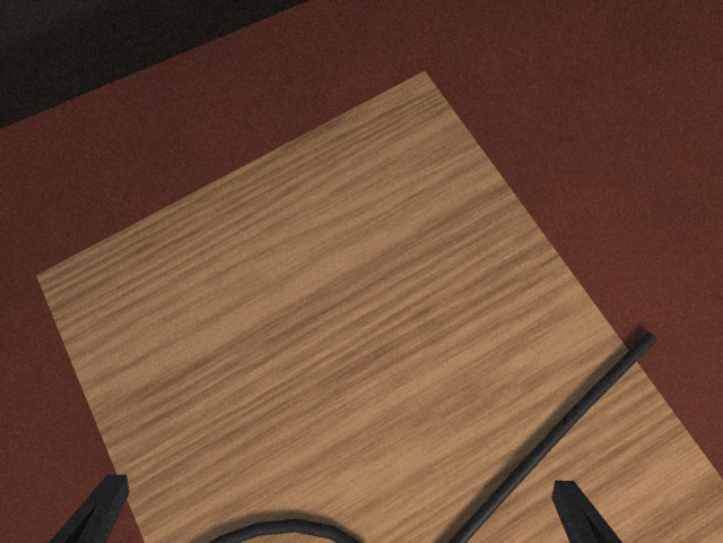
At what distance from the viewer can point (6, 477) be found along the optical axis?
326 millimetres

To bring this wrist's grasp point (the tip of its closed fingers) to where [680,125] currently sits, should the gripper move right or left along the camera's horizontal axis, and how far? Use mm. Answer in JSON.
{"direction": "right", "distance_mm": 196}

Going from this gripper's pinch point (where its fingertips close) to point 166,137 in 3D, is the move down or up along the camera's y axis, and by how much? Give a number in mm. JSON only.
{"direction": "up", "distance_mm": 129}

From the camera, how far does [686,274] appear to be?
33.8 centimetres

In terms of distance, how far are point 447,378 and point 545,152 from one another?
0.149 m

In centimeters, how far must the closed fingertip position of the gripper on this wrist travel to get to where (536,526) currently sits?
21.6

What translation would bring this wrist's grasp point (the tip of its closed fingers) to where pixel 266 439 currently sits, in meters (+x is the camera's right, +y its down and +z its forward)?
(-0.047, 0.045, 0.199)

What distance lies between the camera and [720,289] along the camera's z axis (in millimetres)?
335

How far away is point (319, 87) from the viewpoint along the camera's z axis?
15.38 inches

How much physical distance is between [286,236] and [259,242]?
0.054ft

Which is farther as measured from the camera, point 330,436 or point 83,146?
point 83,146

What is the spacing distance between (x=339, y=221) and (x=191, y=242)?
89mm

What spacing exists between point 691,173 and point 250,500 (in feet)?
1.014

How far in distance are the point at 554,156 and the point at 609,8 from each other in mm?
116

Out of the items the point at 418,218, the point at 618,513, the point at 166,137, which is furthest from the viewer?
the point at 166,137

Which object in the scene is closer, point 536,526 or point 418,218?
point 536,526

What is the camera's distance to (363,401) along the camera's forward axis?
0.327 metres

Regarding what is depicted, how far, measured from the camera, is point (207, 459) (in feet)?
1.057

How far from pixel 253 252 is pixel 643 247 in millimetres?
223

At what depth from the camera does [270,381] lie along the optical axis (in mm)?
333

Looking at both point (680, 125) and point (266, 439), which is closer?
point (266, 439)

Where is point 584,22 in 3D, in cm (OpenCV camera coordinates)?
(14.4, -16.1, 39.4)

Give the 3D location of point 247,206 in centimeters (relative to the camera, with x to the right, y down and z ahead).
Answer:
(-6.8, -3.9, 36.7)

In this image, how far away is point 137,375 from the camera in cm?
33.9

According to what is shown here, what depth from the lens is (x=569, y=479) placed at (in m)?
0.309

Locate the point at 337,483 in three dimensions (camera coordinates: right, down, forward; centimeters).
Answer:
(-1.3, 10.9, 31.5)

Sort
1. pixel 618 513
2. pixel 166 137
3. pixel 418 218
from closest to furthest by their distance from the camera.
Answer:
pixel 618 513, pixel 418 218, pixel 166 137
